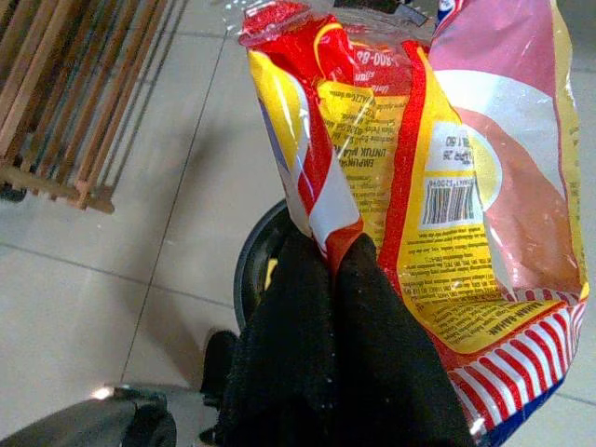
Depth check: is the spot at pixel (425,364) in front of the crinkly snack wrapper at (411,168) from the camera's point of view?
yes
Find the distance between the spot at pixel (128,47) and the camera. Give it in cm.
78.4 cm
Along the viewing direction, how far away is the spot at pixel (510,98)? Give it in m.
0.127 m
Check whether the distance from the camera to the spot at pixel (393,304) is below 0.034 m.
no
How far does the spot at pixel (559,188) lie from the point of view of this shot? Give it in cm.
13.2 cm
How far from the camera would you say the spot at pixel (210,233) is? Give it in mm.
701 mm
